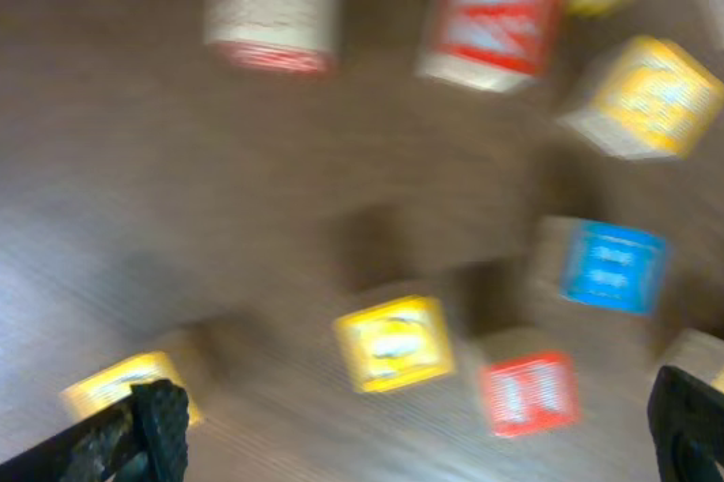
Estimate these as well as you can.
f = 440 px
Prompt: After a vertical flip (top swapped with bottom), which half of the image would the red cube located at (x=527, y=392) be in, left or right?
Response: right

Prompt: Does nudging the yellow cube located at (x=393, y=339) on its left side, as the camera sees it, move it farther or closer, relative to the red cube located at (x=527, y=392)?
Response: closer

